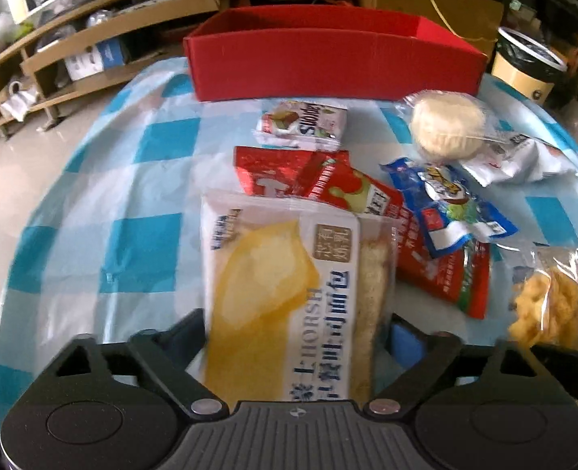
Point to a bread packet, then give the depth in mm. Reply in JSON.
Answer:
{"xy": [290, 294], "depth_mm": 126}

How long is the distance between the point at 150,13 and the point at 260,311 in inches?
32.70

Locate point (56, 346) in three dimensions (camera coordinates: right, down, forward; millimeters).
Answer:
(-146, 67, 138)

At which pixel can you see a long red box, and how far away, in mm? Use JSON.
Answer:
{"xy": [335, 70], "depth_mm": 243}

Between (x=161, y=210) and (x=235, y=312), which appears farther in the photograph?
(x=161, y=210)

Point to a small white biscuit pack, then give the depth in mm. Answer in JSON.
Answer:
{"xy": [302, 126], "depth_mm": 192}

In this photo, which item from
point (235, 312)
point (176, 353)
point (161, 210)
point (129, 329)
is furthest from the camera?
point (161, 210)

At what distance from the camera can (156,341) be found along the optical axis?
0.09 meters

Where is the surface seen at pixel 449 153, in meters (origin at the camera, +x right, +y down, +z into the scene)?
(0.120, -0.063, 0.199)

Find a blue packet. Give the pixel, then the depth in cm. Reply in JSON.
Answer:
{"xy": [448, 209], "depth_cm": 16.2}

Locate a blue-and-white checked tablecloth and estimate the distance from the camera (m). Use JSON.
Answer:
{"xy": [108, 254], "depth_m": 0.173}

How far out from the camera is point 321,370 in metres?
0.12

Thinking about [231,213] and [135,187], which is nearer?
[231,213]

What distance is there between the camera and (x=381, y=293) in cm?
13.1

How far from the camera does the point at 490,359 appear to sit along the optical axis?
0.07 metres

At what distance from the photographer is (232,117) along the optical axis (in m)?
0.25

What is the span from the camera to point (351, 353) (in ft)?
0.40

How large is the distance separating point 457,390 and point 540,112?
40.7 cm

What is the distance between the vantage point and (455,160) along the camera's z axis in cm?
20.5

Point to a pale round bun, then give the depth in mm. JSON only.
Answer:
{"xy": [448, 126], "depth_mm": 186}

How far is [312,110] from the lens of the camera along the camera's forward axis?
0.719 feet

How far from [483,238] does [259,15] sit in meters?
0.39

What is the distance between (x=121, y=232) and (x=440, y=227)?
0.20m
